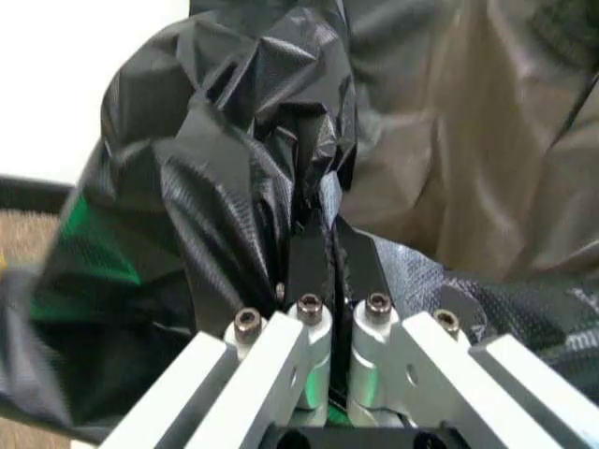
When you look at this photo, can you tell me which of the two, the surface at [42, 31] or the surface at [27, 139], is positioned farther away from the camera that took it?
I think the surface at [27, 139].
